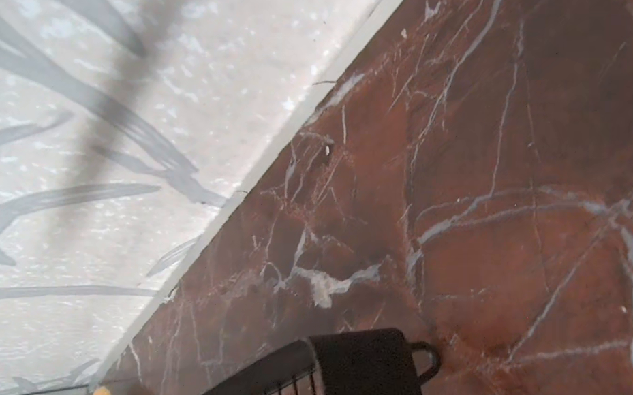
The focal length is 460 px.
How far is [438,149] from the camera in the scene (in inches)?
8.49

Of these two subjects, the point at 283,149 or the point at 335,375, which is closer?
the point at 335,375

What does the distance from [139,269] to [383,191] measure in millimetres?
374

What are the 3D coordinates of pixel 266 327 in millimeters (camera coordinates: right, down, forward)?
(-34, 89, 334)

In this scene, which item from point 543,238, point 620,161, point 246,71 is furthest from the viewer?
point 246,71

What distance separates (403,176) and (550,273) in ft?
0.30

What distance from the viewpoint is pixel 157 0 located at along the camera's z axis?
0.28 metres

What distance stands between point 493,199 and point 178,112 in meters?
0.24

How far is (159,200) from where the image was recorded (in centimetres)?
43.4

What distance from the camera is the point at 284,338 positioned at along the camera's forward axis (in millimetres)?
313

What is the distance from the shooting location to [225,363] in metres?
0.39

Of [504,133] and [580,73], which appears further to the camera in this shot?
[504,133]

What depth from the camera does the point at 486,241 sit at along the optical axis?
0.19 m

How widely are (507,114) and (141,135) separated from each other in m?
0.27

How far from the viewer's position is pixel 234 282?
383mm

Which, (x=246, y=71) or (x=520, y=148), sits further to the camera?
(x=246, y=71)

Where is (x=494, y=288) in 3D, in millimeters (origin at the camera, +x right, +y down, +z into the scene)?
(76, 36, 183)

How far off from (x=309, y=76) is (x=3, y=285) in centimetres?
37.8

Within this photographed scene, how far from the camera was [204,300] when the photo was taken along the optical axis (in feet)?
1.41

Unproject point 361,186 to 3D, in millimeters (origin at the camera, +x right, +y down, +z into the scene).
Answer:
(27, -5, 260)

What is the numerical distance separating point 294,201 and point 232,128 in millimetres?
88

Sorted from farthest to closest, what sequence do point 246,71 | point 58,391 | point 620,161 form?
point 58,391 → point 246,71 → point 620,161

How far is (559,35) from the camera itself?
172 mm
